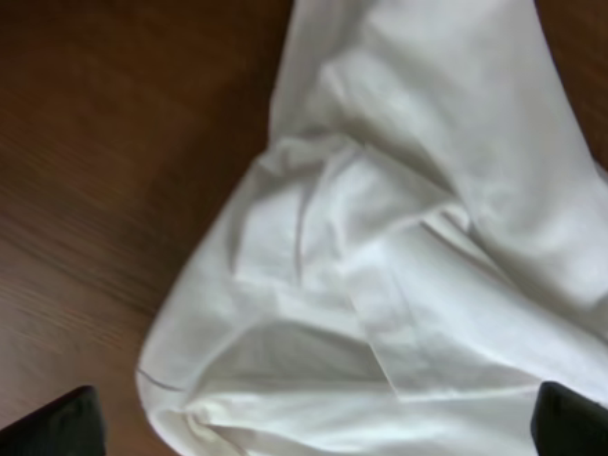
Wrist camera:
Depth estimate for the cloth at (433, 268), please.
A) 127 millimetres B) 194 millimetres C) 296 millimetres
B) 194 millimetres

How far is the cloth displaced sideways from the gripper fingers?
A) 48 millimetres right B) 48 millimetres left
A) 48 millimetres right

